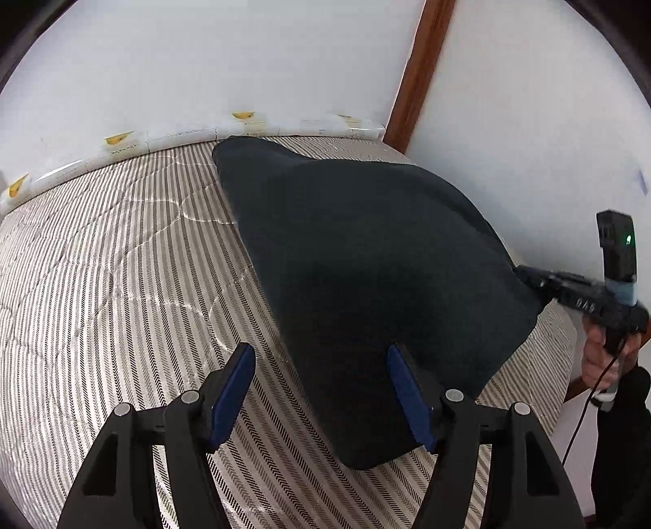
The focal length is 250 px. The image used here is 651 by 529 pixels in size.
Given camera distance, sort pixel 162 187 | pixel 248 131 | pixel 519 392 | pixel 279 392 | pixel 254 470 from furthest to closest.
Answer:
pixel 248 131 > pixel 162 187 > pixel 519 392 > pixel 279 392 > pixel 254 470

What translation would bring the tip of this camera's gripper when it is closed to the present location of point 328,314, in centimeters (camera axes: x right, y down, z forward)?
(0.0, -1.5, 0.3)

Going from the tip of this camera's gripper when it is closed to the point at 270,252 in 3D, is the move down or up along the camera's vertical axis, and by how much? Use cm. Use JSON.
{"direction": "up", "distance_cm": 5.2}

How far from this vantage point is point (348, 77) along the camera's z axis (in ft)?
1.328

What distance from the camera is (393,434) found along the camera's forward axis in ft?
0.336

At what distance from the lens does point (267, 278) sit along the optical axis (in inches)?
6.03

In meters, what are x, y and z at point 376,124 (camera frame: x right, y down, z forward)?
(0.118, -0.381, 0.518)

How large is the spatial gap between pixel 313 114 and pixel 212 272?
442 millimetres

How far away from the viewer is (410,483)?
0.109 meters

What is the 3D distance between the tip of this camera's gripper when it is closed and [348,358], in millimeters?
15

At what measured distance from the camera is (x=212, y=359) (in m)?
0.140

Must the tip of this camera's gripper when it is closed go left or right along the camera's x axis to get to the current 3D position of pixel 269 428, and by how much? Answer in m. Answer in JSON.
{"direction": "left", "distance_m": 0.033}

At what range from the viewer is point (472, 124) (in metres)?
0.392

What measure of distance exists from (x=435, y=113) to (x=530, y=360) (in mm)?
542

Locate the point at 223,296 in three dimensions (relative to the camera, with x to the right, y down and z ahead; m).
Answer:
(-0.077, 0.013, 0.172)

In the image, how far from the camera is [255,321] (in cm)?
16.6

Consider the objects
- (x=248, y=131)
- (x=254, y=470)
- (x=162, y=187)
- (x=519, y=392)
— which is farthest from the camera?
(x=248, y=131)

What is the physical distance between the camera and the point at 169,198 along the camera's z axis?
0.233m

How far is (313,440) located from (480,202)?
53.6 cm

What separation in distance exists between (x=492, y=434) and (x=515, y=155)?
1.710 ft

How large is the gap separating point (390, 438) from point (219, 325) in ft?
0.422

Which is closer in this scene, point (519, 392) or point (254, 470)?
point (254, 470)

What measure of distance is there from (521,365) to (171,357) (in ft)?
1.055

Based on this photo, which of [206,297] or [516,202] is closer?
[206,297]

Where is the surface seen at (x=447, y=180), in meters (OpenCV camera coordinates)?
(0.276, -0.228, 0.494)

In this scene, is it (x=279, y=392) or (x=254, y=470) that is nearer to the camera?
(x=254, y=470)

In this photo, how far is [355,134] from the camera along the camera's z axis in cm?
49.1
